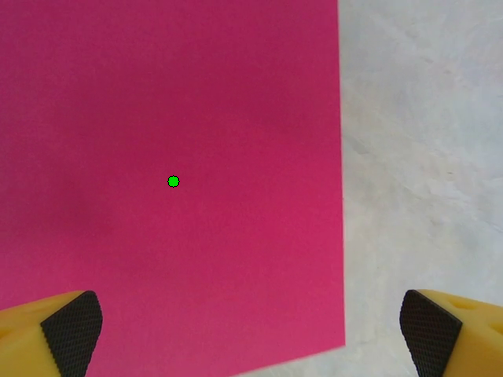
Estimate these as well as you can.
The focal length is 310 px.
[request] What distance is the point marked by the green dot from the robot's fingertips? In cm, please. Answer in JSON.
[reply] {"value_cm": 5.9}
